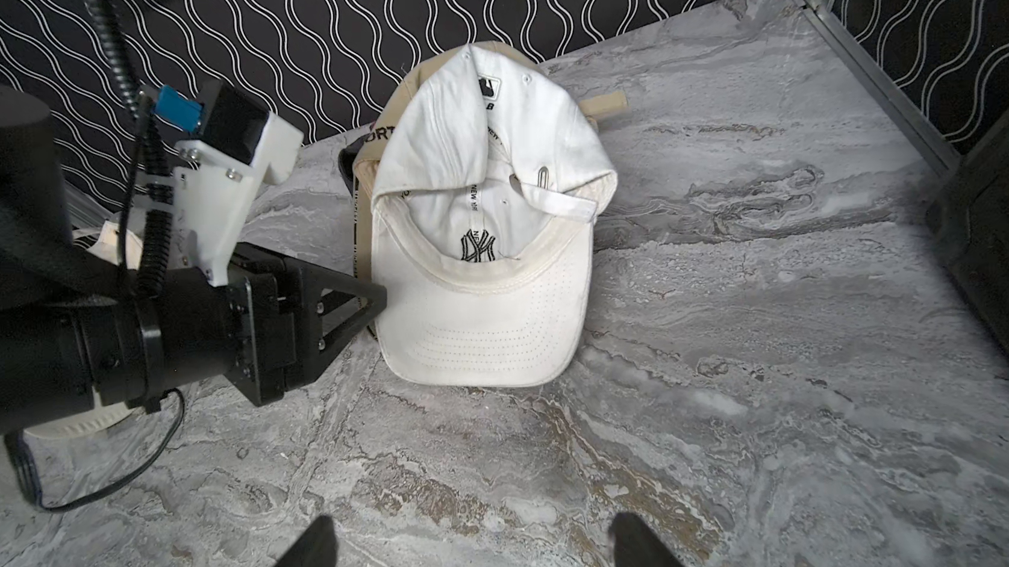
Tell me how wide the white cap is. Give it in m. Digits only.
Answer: 0.178
